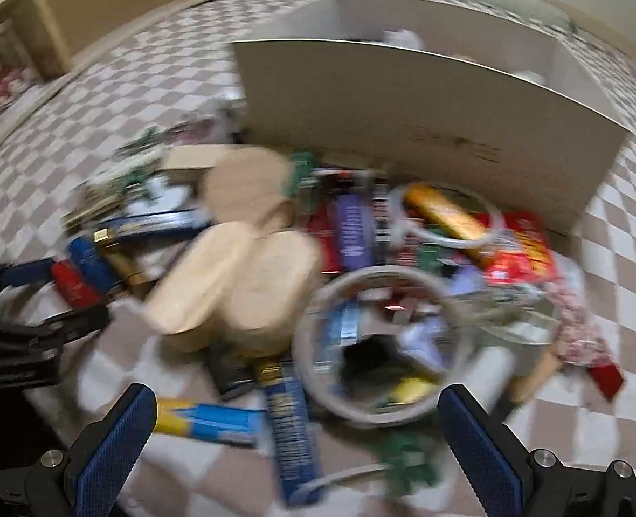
1. How far apart, point to point, are the surface at (x=132, y=94) and the surface at (x=471, y=284)? Use inches. Round it.
About 20 inches
2. How far apart, point to point, are the surface at (x=513, y=261) and the surface at (x=115, y=300)? Use inches. Round it.
About 11 inches
3. How far apart, point to point, are the surface at (x=516, y=348) and the surface at (x=418, y=245)? Use inches. Round it.
About 4 inches
4. As seen in the photo, which lies farther from the camera: the surface at (x=347, y=505) or the surface at (x=115, y=300)?
The surface at (x=115, y=300)
5. Find the depth of the surface at (x=132, y=94). Use inches. Round it.
About 16 inches
6. How far does the surface at (x=418, y=245) lie from the point of view of this shot? Use inches. Round it.
About 8 inches
7. Tell me: the surface at (x=513, y=261) or the surface at (x=516, y=348), which is nearer the camera?
The surface at (x=516, y=348)
8. Depth of the surface at (x=471, y=284) from the viewer? Use inches. Round it.
About 7 inches
